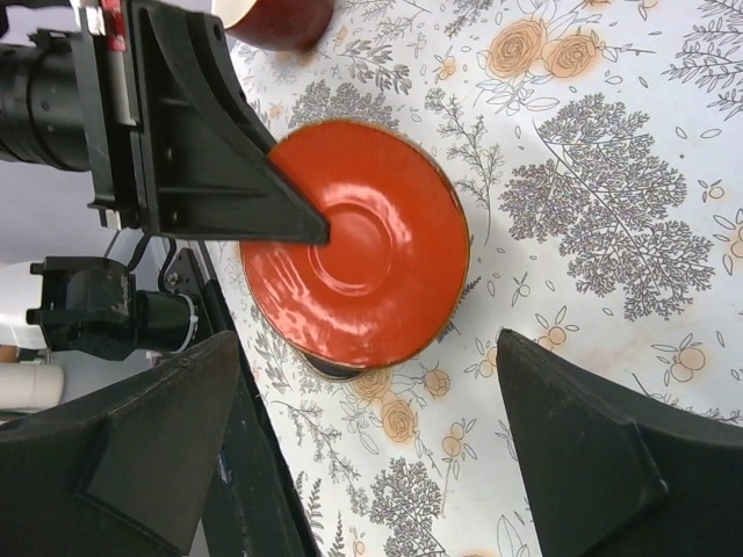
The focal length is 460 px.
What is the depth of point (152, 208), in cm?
20.9
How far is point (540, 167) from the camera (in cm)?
26.7
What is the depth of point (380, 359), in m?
0.222
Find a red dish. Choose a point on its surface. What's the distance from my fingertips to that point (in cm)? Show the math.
Where the fingertips would meet: pixel (367, 342), depth: about 14.9 cm
Red dish: pixel (362, 301), depth: about 22.2 cm
Ahead = object depth - fingertip depth = 22.2 - 14.9 = 7.3 cm
Right of the fingertips: about -0.3 cm
Down from the fingertips: about -1.1 cm
Total distance = sqrt(ahead^2 + right^2 + down^2) = sqrt(7.3^2 + (-0.3)^2 + (-1.1)^2) = 7.4 cm
